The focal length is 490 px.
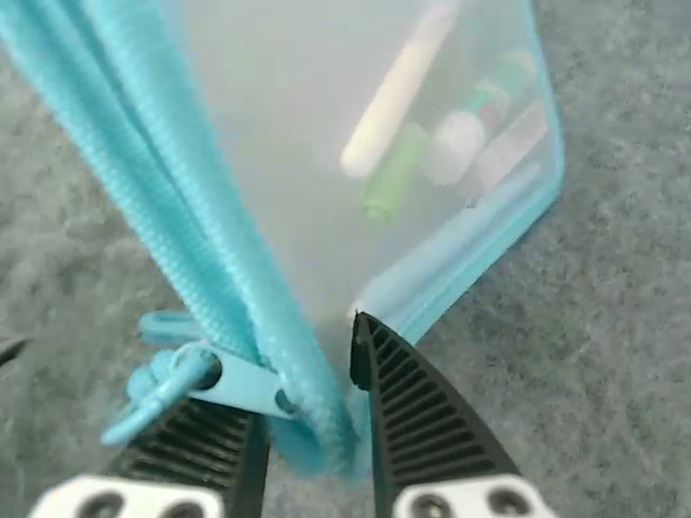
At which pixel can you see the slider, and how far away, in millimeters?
(232, 380), 93 millimeters

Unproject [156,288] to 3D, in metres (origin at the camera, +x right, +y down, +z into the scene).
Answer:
(-0.089, 0.013, 0.217)

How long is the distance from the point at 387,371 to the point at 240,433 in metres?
0.034

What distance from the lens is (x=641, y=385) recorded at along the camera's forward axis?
0.230 m

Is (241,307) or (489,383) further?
(489,383)

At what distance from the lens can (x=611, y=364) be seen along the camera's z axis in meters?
0.231

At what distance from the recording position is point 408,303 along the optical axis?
186 millimetres

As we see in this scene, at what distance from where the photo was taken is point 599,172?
249 millimetres

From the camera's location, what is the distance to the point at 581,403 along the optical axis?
22.6 cm

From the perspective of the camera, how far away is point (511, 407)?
0.734ft

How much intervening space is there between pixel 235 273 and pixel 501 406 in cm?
17.0

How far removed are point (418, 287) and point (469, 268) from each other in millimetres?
30

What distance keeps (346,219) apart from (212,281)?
0.283ft

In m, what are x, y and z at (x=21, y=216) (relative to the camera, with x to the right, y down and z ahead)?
(-0.148, -0.019, 0.216)

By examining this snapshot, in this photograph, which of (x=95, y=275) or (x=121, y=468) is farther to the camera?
(x=95, y=275)

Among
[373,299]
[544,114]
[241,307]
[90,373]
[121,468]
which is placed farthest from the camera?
[544,114]

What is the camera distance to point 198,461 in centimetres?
8.2

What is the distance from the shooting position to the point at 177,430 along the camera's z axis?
0.286 ft

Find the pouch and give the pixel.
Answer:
(323, 217)
